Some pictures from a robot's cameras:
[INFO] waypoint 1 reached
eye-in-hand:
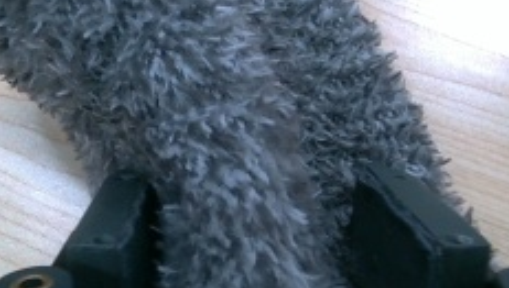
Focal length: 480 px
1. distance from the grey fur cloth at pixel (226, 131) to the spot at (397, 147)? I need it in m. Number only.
0.038
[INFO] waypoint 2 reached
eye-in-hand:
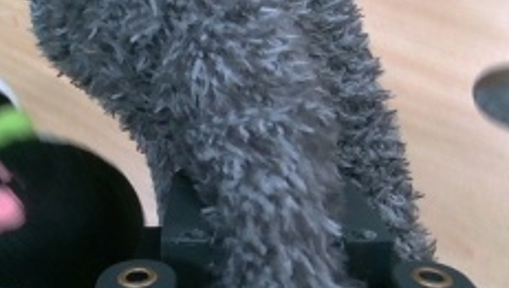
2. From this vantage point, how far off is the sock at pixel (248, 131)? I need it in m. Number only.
0.080
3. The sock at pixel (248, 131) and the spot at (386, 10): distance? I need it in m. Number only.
0.288
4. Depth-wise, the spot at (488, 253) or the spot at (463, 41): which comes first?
spot at (488, 253)
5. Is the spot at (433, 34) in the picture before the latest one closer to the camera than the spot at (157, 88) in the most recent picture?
no
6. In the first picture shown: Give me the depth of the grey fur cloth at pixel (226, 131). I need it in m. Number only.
0.075
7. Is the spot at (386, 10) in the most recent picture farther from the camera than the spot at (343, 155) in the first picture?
yes
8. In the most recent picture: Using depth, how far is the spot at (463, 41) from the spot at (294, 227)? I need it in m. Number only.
0.283
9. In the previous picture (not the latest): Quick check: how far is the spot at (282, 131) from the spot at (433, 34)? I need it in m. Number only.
0.094
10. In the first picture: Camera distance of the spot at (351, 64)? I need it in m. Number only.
0.099
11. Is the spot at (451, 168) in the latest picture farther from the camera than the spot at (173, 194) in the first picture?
yes
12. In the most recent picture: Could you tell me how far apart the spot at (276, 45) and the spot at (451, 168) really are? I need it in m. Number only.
0.206
